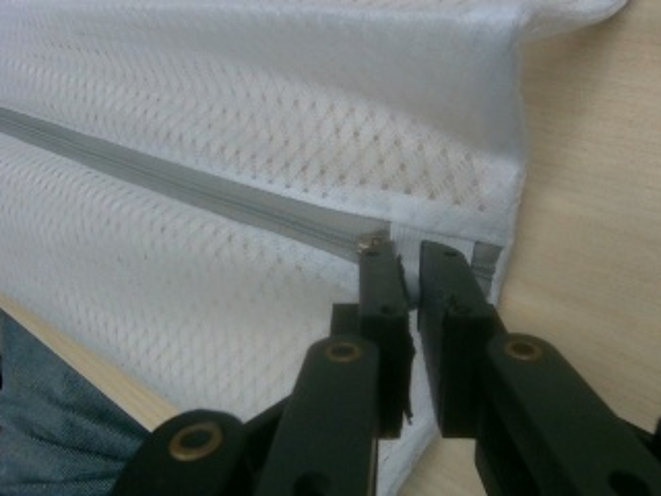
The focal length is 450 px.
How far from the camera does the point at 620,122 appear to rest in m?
0.120

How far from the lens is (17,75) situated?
274mm

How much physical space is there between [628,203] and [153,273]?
0.598ft

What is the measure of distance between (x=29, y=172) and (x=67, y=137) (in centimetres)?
2.8

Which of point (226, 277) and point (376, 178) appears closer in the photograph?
point (376, 178)

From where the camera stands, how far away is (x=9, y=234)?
0.259 meters

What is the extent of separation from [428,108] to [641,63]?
0.060 metres

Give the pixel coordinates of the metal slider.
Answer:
[368, 242]

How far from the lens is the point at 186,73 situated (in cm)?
20.6

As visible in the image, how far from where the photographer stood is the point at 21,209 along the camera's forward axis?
25.1cm

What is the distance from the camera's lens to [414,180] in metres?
0.144

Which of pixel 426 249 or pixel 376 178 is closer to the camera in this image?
pixel 426 249

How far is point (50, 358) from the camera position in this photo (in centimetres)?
30.6

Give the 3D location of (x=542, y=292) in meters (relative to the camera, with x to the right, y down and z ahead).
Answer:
(0.063, 0.013, 0.128)

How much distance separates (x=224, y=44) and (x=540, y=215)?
14.4 centimetres

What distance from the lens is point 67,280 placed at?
23.7 cm

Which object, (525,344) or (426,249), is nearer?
(525,344)

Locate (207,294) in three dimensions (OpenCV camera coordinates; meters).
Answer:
(-0.050, 0.019, 0.188)
